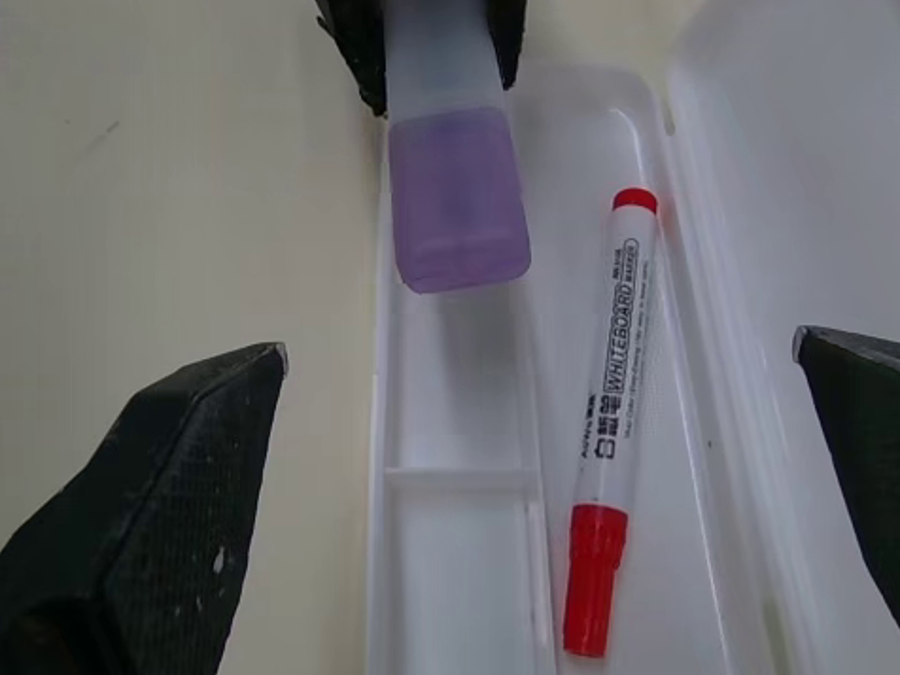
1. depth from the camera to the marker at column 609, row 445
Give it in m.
about 0.183 m
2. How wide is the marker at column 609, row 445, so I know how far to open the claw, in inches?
about 0.5 in
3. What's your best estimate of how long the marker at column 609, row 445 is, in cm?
about 12.7 cm
